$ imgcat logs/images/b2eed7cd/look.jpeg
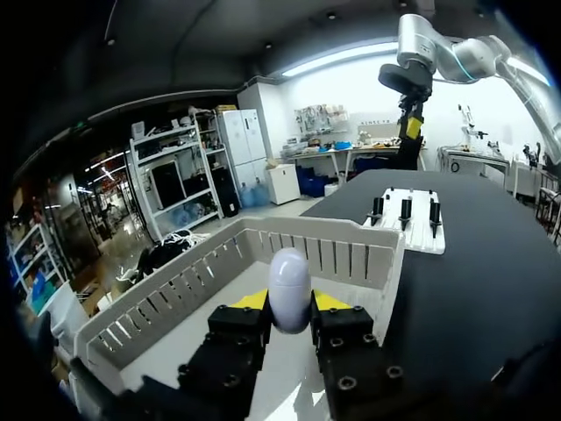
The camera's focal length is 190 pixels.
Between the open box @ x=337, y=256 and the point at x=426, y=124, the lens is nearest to the open box @ x=337, y=256.
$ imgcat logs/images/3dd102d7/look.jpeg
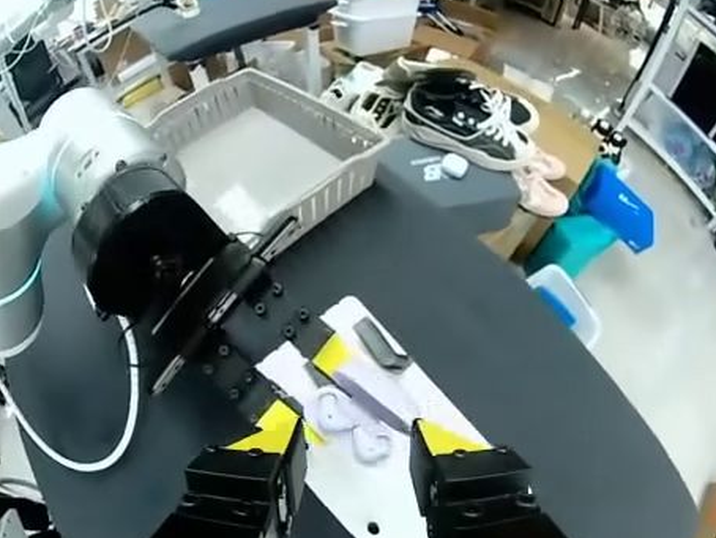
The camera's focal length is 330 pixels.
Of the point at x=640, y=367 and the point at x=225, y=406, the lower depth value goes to the point at x=225, y=406.
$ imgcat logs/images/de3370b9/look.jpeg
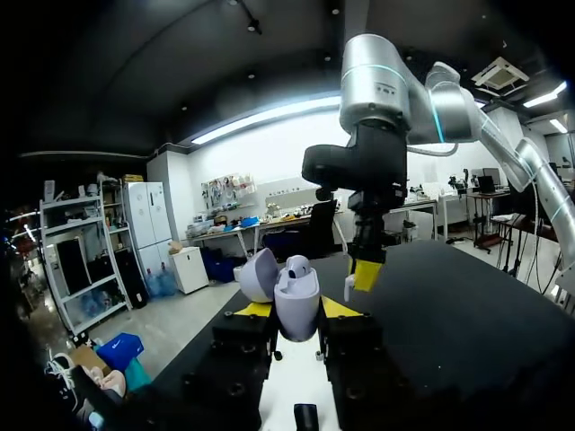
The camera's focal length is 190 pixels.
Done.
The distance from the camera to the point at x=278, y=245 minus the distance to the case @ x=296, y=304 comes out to 8.2 feet.
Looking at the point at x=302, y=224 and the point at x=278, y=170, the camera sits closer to the point at x=302, y=224.
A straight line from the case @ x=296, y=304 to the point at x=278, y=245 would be 8.2 feet long.
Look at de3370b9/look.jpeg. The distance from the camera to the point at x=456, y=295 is 0.8 feet.
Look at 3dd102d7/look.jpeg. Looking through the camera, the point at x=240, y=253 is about 0.6 feet away.
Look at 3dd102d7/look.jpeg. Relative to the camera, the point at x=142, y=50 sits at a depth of 6.8 feet.
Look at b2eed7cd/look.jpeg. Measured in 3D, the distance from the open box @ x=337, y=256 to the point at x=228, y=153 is 11.0 feet.
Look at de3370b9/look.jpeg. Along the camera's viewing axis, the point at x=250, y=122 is 9.0 feet out.
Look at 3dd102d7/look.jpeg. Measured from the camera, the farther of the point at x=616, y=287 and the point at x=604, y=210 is the point at x=616, y=287.
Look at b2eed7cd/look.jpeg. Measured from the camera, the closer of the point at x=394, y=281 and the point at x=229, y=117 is the point at x=394, y=281.
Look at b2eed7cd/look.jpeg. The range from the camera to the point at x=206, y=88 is 9.2 feet.
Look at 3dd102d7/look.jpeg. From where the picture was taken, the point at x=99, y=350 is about 1.1 feet away.
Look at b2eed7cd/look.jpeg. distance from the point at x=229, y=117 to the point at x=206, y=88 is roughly 3.5 feet
